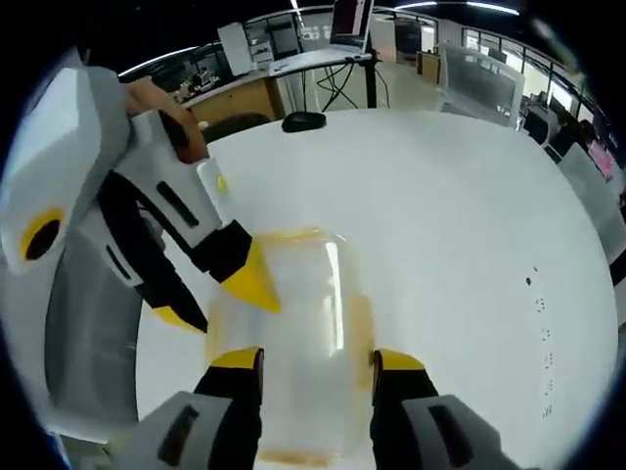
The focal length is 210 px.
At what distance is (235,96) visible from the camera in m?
1.292

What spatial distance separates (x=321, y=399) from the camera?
0.526 ft

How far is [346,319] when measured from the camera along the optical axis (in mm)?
198

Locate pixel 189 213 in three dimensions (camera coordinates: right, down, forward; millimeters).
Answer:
(-54, -16, 77)

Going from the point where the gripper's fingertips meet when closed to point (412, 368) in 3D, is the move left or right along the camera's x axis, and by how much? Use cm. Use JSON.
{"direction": "right", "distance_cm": 3.3}

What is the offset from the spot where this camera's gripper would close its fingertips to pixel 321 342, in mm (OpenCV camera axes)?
(-3, 35, 62)

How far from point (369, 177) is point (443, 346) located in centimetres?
25.0

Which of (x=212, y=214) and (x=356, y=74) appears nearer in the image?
(x=212, y=214)

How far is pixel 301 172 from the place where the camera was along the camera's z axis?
1.058 feet

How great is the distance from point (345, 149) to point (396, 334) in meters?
0.313

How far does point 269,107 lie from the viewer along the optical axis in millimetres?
1437

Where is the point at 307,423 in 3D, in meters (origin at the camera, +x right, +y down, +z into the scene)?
(-0.006, 0.168, 0.148)

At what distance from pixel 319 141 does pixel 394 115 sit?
22.7 centimetres

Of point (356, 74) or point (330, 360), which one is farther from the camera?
point (356, 74)

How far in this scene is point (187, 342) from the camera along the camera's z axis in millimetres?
208

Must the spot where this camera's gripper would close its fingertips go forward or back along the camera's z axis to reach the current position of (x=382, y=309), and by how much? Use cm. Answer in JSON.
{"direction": "forward", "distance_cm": 6.8}

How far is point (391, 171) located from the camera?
11.58 inches

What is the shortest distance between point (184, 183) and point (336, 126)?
0.421 m

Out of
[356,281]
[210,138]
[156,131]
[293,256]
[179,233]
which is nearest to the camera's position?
[156,131]

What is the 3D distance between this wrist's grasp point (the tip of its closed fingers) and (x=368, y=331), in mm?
77

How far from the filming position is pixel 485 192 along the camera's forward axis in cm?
24.6

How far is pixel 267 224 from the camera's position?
0.910 ft

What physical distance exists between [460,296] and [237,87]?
1916mm

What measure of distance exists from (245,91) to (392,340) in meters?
1.899

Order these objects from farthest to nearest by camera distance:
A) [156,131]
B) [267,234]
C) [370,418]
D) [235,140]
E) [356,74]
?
[356,74] → [235,140] → [267,234] → [370,418] → [156,131]

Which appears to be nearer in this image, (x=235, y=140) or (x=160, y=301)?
(x=160, y=301)

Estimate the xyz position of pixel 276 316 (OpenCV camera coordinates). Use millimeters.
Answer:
(-40, 71, 211)
